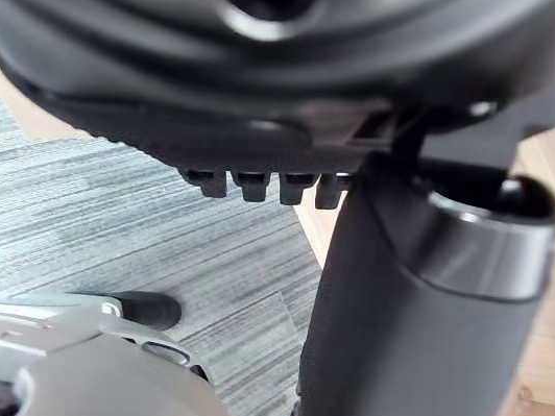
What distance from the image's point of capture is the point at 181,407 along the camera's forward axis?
11.6cm

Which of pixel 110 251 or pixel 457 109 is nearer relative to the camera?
pixel 457 109

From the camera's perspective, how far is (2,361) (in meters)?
0.119

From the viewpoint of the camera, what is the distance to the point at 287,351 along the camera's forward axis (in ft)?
1.968

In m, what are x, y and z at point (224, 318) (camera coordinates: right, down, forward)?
(-0.100, 0.210, 0.572)

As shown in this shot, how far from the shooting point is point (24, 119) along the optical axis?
1.384 ft

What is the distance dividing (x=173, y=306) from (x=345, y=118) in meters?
0.555

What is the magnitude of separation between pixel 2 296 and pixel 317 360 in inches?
23.55

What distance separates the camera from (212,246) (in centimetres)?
59.4

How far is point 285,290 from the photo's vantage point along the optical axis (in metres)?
0.629

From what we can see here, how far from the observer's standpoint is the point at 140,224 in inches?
21.92

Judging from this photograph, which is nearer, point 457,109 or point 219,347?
point 457,109

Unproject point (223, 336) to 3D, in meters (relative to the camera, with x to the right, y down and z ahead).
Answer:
(-0.101, 0.241, 0.564)

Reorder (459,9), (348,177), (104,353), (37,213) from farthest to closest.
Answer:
(37,213), (104,353), (348,177), (459,9)

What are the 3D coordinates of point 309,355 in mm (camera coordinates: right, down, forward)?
(7, 33, 67)

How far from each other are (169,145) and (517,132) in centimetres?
5.8

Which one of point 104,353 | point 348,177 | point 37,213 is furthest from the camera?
point 37,213

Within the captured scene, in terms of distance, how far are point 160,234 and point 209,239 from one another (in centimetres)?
8.9

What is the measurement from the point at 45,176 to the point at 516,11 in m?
0.639

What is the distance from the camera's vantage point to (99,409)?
0.098 metres

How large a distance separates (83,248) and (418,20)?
595mm

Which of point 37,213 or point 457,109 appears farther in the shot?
point 37,213

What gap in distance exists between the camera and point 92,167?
55.1 centimetres
